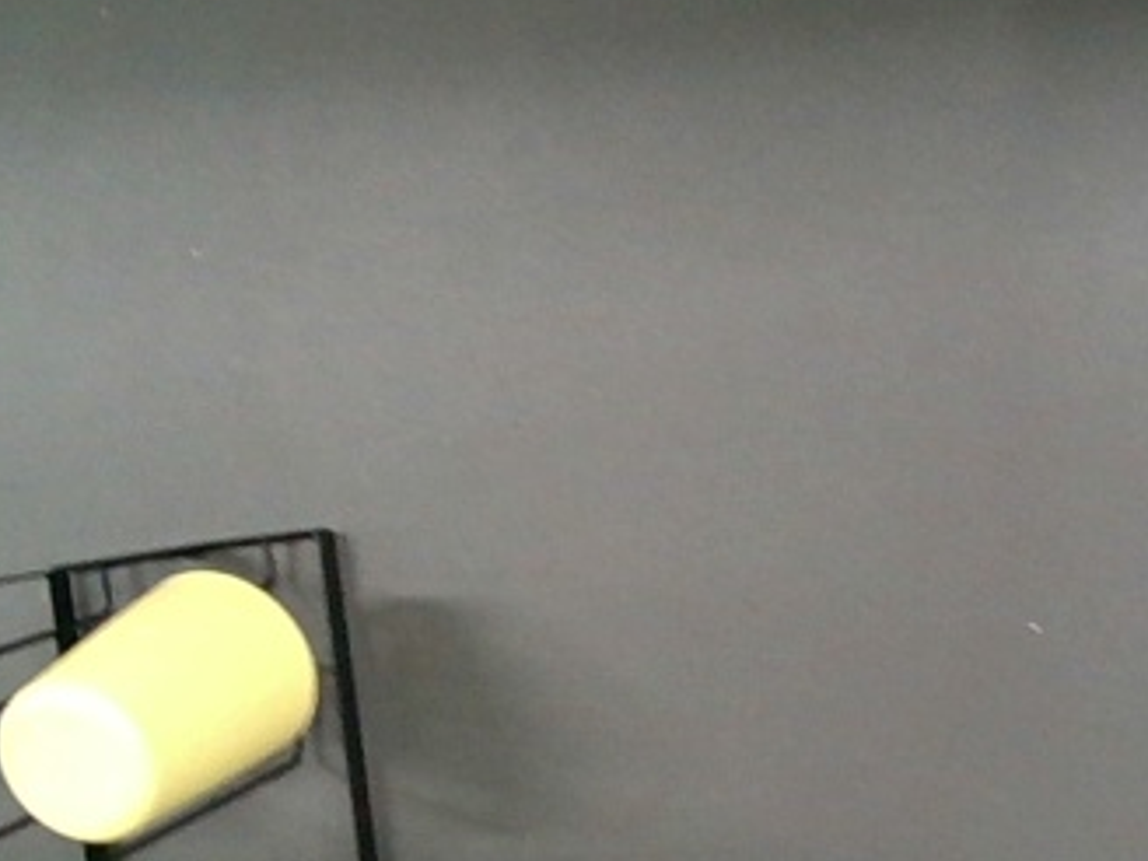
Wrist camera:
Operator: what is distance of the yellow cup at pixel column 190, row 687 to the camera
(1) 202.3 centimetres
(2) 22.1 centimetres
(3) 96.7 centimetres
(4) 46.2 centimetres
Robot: (4) 46.2 centimetres
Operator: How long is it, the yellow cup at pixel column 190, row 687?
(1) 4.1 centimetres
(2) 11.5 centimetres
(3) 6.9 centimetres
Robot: (2) 11.5 centimetres
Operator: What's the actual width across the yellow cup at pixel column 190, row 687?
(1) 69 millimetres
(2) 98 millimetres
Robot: (1) 69 millimetres
